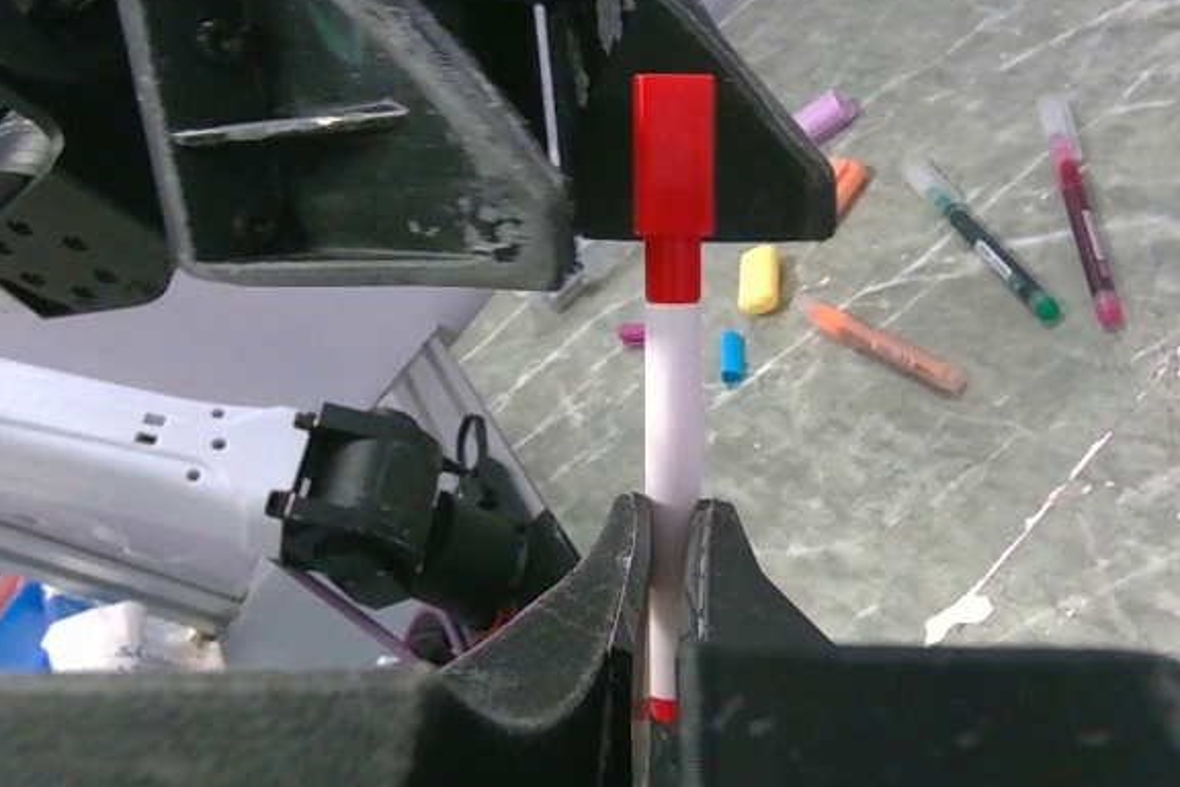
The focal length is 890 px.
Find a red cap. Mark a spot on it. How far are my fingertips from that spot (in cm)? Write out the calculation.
Where the fingertips would meet: at (686, 520), depth ≈ 14.9 cm
Red cap: at (670, 95), depth ≈ 12.8 cm
Ahead = object depth − fingertip depth = 12.8 − 14.9 = -2.1 cm
Right of the fingertips ≈ -0.1 cm
Down from the fingertips ≈ -6.4 cm
Distance = √(ahead² + right² + down²) = √((-2.1)² + (-0.1)² + (-6.4)²) = 6.7 cm
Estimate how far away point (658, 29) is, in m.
0.165
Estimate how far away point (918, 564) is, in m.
0.379
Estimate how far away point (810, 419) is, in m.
0.458
